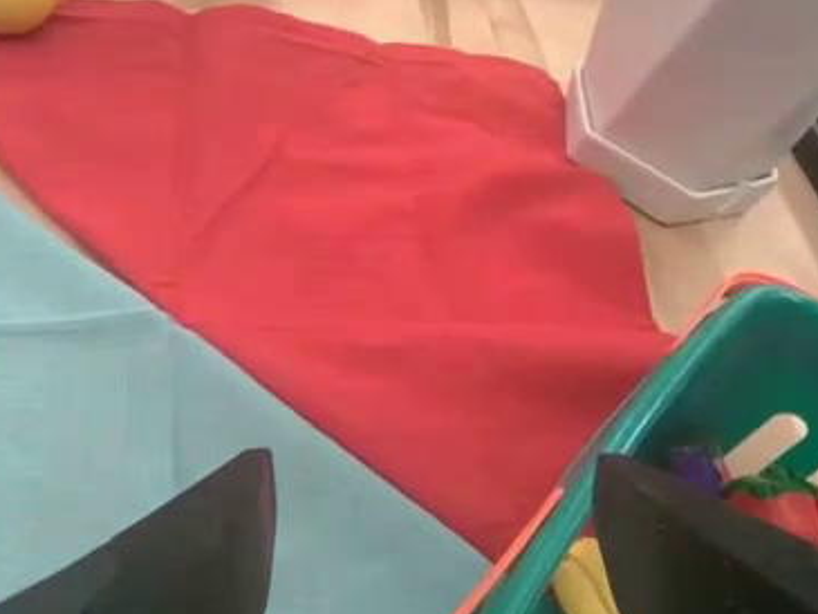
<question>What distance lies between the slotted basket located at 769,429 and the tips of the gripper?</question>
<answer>~23.1 cm</answer>
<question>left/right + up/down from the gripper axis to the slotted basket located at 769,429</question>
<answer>right: 15.0 cm, down: 6.3 cm</answer>
